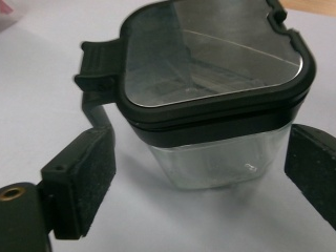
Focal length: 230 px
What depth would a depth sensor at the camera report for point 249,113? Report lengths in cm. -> 8.1 centimetres
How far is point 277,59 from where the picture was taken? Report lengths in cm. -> 8.4 centimetres
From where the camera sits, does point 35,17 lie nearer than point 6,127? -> No
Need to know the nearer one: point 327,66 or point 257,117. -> Point 257,117
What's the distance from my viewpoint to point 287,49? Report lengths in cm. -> 8.5 centimetres
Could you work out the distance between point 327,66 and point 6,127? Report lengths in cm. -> 29.1 centimetres
